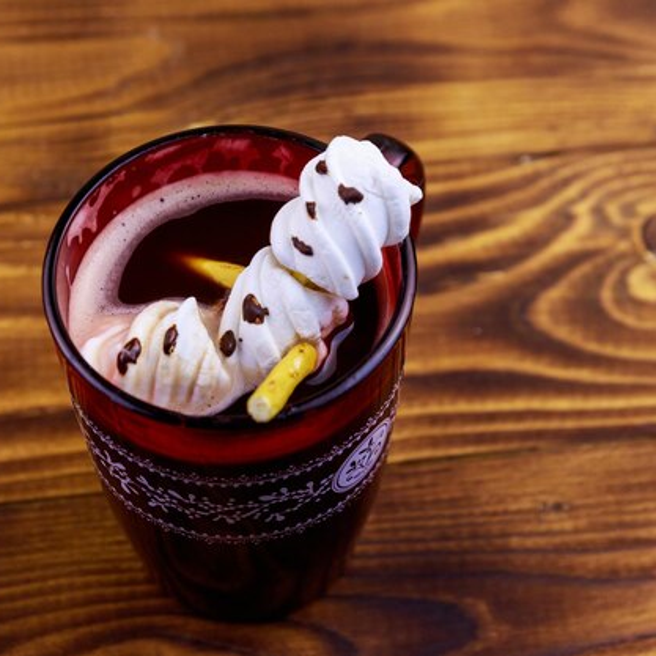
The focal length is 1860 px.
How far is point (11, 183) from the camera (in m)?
0.589
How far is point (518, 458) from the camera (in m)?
0.540
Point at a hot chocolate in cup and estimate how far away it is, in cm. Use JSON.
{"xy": [227, 461], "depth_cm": 42.1}
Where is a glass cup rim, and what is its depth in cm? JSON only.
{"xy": [211, 420], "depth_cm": 40.7}
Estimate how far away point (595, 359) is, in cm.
55.9
